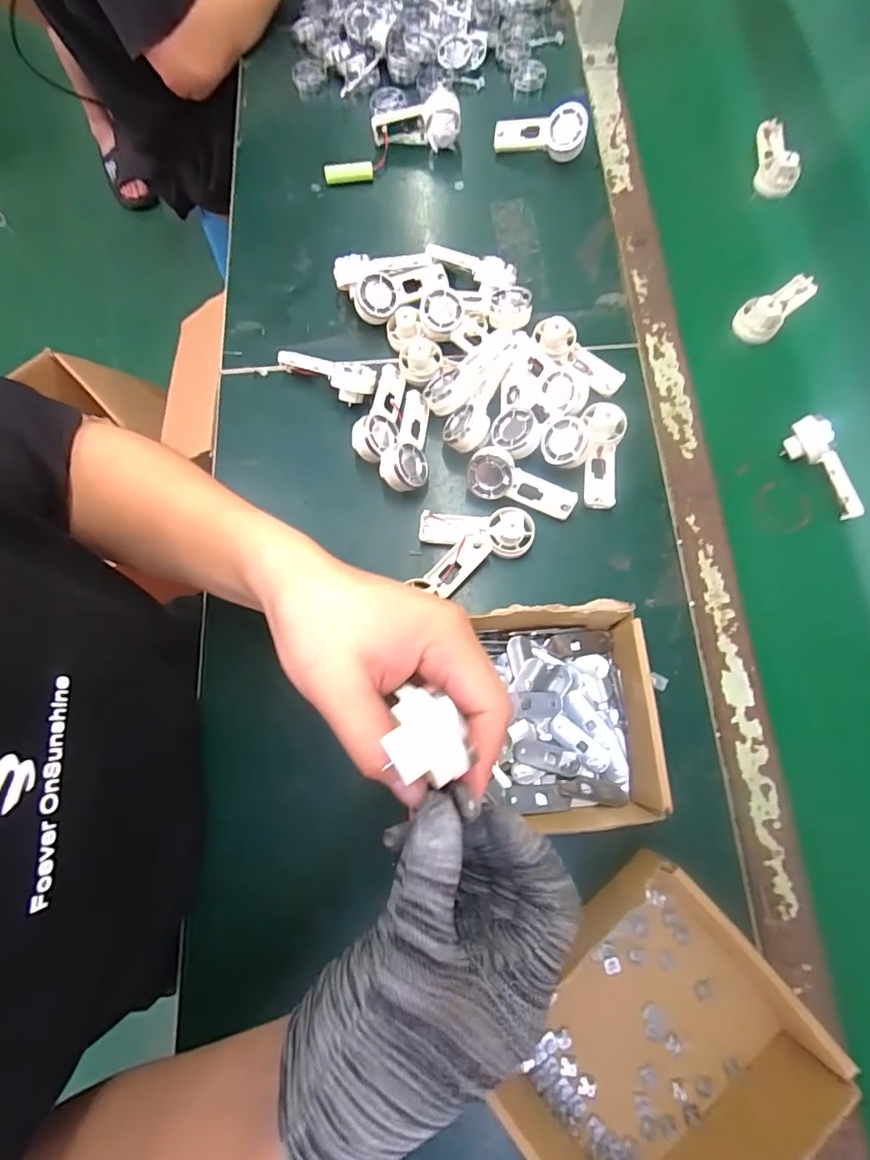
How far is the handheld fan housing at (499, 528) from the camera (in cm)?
39.6
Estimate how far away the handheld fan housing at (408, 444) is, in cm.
42.1
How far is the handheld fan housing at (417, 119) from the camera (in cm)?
51.4
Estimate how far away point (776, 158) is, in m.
0.499
